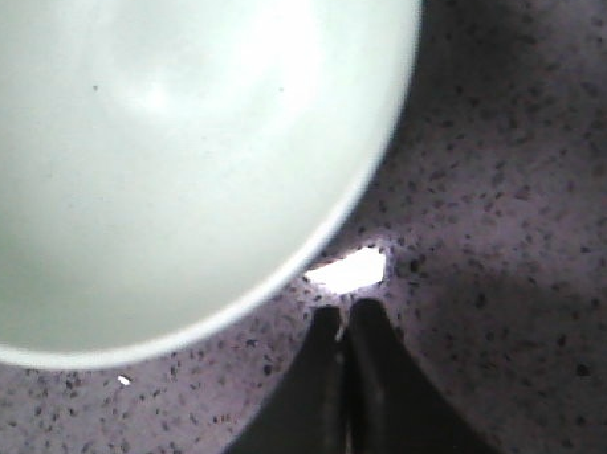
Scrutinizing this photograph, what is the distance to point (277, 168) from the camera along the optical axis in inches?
6.08

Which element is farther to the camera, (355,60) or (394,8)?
(355,60)

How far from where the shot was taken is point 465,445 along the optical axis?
7.2 cm

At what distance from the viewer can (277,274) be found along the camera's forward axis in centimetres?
11.1

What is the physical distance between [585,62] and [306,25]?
0.067m

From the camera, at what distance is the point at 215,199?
6.26 inches

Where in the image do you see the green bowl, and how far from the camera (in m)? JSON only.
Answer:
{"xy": [150, 101], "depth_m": 0.170}

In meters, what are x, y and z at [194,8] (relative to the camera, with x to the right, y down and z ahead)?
(-0.028, -0.056, 0.166)

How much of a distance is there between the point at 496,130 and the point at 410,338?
5.5cm

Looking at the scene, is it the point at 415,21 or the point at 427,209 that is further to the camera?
the point at 427,209

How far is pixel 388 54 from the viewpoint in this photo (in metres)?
0.118

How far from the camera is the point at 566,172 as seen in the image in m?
0.152

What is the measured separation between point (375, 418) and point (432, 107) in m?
0.099

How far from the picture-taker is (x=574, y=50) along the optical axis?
0.150 m

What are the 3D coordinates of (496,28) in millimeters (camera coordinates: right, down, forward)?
(47, -49, 155)

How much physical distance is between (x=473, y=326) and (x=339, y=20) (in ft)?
0.261

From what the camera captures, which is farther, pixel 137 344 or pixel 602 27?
pixel 602 27

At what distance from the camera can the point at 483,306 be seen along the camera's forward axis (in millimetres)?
158
